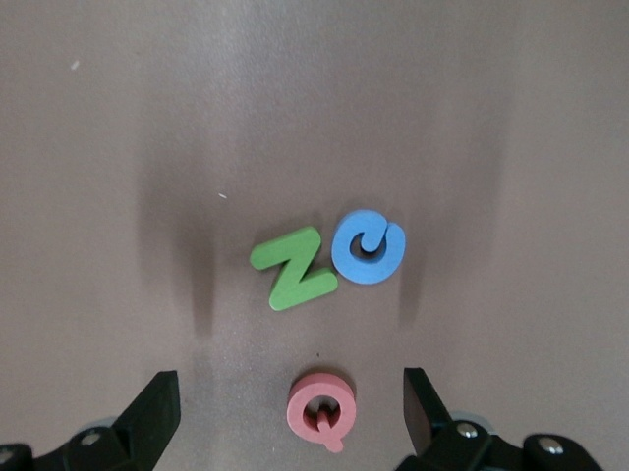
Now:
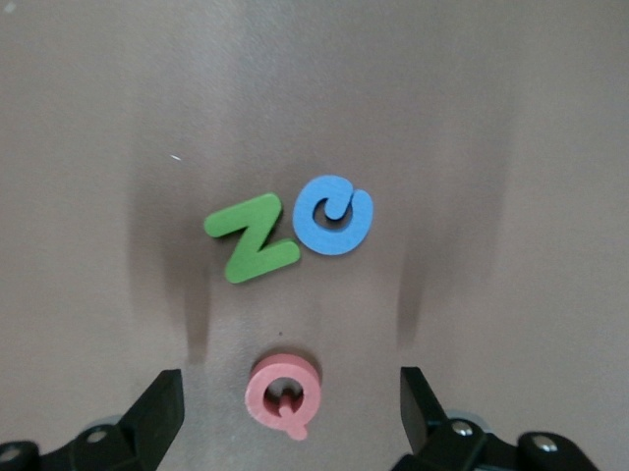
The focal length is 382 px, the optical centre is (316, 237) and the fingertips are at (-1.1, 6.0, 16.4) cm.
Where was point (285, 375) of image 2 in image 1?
[323, 393]
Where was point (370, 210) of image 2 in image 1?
[402, 243]
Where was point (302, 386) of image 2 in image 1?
[338, 403]
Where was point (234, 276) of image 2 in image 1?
[277, 304]
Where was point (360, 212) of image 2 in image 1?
[393, 245]
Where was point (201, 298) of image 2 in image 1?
[245, 323]
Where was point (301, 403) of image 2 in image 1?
[337, 419]
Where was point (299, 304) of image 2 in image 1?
[335, 328]
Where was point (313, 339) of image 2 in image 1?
[348, 359]
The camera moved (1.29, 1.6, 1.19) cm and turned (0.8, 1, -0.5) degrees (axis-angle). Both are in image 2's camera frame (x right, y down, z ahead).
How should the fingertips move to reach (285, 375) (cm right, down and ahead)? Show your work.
In image 1: (323, 393)
Lens distortion: small
Without the rotation = (323, 393) rotated by (-0.8, -1, 0.5) degrees = (315, 399)
Disparity in x = 315 - 285 = 30 px
Pixels from centre = 315 - 316 = -1 px
Depth = (focal length × move right - pixels from centre × move ahead) / disparity = (382 × 1.29 - (-1) × 1.19) / 30 = (492.78 - (-1.19)) / 30 = 493.97 / 30 = 16.5 cm
Right of the camera = (x - centre x) × depth / focal length = (285 - 316) × 16.5 / 382 = -1.3 cm
Down from the camera = (y - centre y) × depth / focal length = (375 - 237) × 16.5 / 382 = 6.0 cm
Offset = (right, down, depth) - fingertips = (-1.3, 6.0, 16.5) - (-1.1, 6.0, 16.4) = (-0.2, 0.0, 0.1) cm
Would the fingertips close on that exact spot? yes
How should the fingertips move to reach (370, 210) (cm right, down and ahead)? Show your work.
In image 1: (402, 243)
Lens distortion: small
Without the rotation = (402, 243) rotated by (-0.8, -1, 0.5) degrees = (395, 249)
Disparity in y = 249 - 210 = 39 px
Pixels from centre = 249 - 237 = 12 px
Depth = (focal length × move down - pixels from centre × move ahead) / disparity = (382 × 1.6 - 12 × 1.19) / 39 = (611.2 - 14.28) / 39 = 596.92 / 39 = 15.3 cm
Right of the camera = (x - centre x) × depth / focal length = (370 - 316) × 15.3 / 382 = 2.2 cm
Down from the camera = (y - centre y) × depth / focal length = (210 - 237) × 15.3 / 382 = -1.1 cm
Offset = (right, down, depth) - fingertips = (2.2, -1.1, 15.3) - (-1.1, 6.0, 16.4) = (3.3, -7.1, -1.1) cm
Would the fingertips close on that exact spot? no
